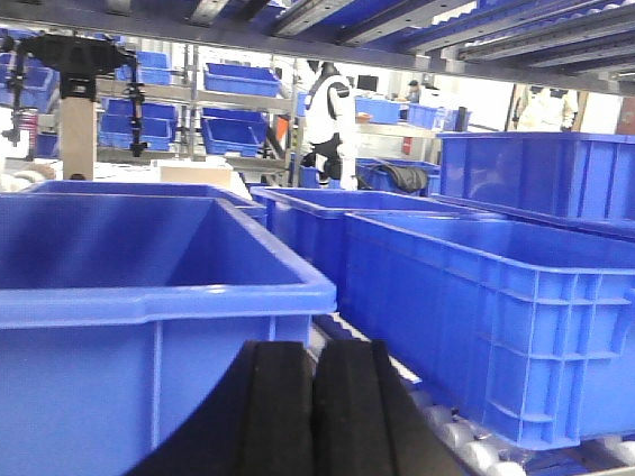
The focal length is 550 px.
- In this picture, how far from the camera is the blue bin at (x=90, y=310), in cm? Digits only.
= 28.1
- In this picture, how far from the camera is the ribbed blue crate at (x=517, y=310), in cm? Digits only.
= 48.1
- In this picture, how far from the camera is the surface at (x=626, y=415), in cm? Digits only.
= 52.3
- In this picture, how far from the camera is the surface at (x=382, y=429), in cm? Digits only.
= 8.7
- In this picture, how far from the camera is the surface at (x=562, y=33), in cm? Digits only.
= 102.6
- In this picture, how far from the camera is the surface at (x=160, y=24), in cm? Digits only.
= 97.5
